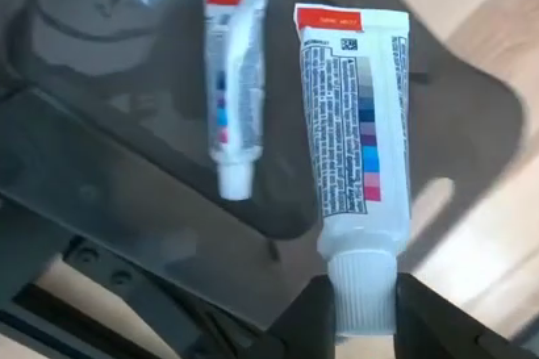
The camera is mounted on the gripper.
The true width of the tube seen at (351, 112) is 3 centimeters.
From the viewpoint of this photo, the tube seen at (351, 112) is 13 centimeters away.
